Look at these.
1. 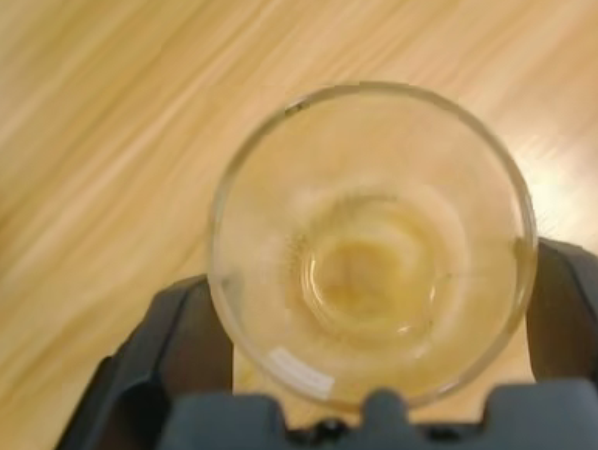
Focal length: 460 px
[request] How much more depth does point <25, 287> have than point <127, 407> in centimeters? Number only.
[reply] 11.9
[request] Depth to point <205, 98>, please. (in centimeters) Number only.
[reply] 19.8
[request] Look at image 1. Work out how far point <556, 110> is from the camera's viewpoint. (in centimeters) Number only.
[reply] 18.1
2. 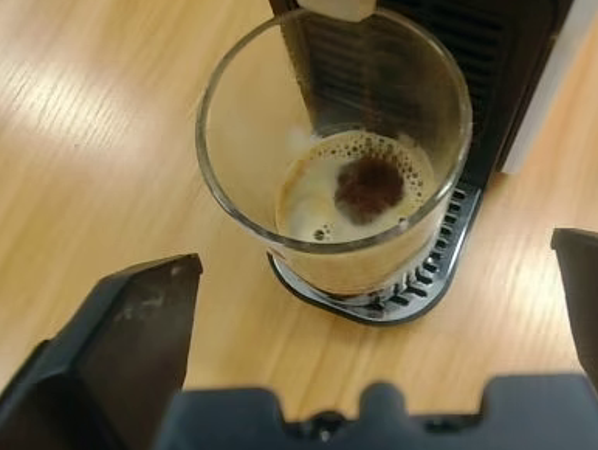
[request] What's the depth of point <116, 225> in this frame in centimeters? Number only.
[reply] 25.2
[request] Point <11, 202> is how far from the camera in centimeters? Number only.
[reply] 26.9
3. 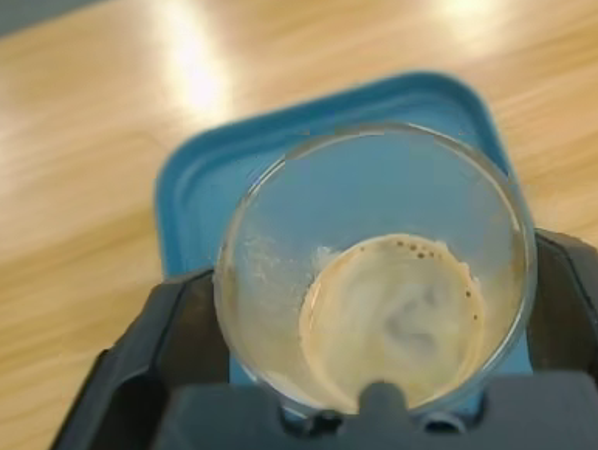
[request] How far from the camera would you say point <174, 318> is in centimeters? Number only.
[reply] 9.3
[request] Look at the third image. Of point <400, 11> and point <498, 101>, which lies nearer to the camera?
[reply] point <498, 101>
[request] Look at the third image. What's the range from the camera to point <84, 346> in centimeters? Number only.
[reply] 24.1
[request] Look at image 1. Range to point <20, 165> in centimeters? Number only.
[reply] 20.3
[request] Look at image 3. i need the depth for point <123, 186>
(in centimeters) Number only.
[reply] 27.3
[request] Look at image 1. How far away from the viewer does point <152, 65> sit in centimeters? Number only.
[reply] 20.1
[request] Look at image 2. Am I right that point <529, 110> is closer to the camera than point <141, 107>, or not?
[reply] Yes
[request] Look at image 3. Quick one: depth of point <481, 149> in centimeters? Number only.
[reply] 22.5
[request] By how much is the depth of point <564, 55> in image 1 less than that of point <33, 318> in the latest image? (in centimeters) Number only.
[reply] 7.2
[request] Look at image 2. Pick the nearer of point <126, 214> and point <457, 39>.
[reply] point <457, 39>
